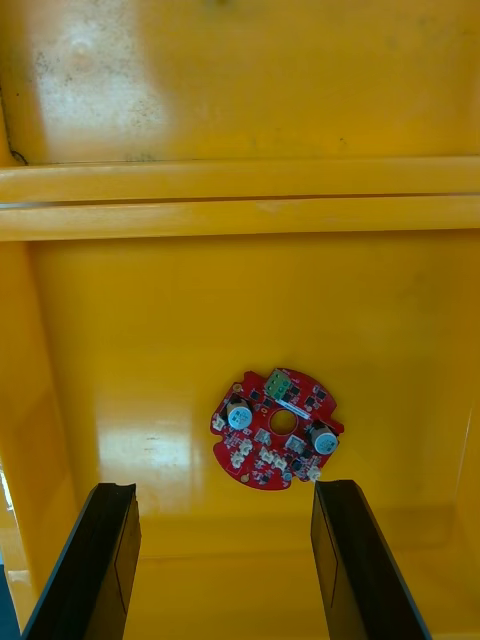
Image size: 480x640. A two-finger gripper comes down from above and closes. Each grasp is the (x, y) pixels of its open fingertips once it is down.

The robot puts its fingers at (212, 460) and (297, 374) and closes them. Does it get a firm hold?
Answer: Yes

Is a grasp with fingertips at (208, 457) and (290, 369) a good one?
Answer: Yes

